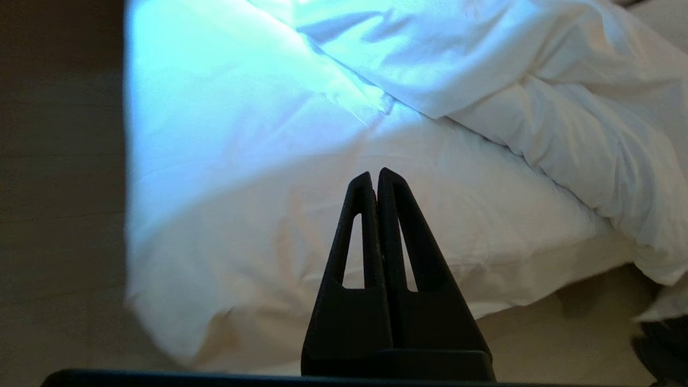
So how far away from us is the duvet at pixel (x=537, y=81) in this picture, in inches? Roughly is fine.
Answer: Around 22 in
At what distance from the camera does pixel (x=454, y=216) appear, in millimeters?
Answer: Around 471 mm
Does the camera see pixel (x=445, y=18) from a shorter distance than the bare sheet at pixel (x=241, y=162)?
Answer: No
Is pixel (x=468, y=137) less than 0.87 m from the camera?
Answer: Yes
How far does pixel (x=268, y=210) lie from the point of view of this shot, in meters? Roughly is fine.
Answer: Around 0.37 m
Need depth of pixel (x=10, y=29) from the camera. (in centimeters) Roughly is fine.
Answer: Around 110 cm
